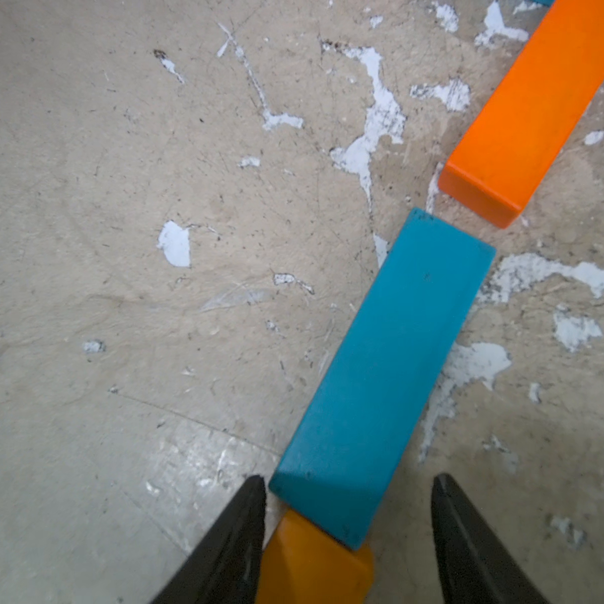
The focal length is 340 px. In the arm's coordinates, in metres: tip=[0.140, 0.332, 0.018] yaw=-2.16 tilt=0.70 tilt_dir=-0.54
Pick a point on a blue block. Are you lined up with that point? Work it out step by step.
Blue block: at (341, 458)
Going straight down, the gripper lands at: (348, 495)
Error right in the picture ~ -0.002 m
Error up in the picture ~ 0.010 m
Picture right, in the arm's axes = (cos(yaw), sin(yaw)) = (cos(-2.16), sin(-2.16)) = (-0.556, -0.831)
Picture up, in the arm's axes = (-sin(yaw), cos(yaw)) = (0.831, -0.556)
Move = error right * picture right + error up * picture up = -0.002 * (-0.556, -0.831) + 0.010 * (0.831, -0.556) = (0.009, -0.004) m
New position = tip + move = (0.140, 0.332) + (0.009, -0.004) = (0.149, 0.328) m
Distance to move = sqrt(0.009**2 + (-0.004)**2) = 0.010 m
Lined up (within 0.02 m)? 0.010 < 0.02, so yes
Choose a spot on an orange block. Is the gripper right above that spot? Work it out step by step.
Orange block: at (505, 154)
Going straight down, the gripper lands at: (348, 495)
Error right in the picture ~ 0.051 m
Error up in the picture ~ 0.098 m
Picture right, in the arm's axes = (cos(yaw), sin(yaw)) = (cos(-2.16), sin(-2.16)) = (-0.556, -0.831)
Picture up, in the arm's axes = (-sin(yaw), cos(yaw)) = (0.831, -0.556)
Move = error right * picture right + error up * picture up = 0.051 * (-0.556, -0.831) + 0.098 * (0.831, -0.556) = (0.053, -0.097) m
New position = tip + move = (0.140, 0.332) + (0.053, -0.097) = (0.193, 0.235) m
Distance to move = sqrt(0.053**2 + (-0.097)**2) = 0.111 m
Lined up (within 0.02 m)? 0.111 >= 0.02, so no
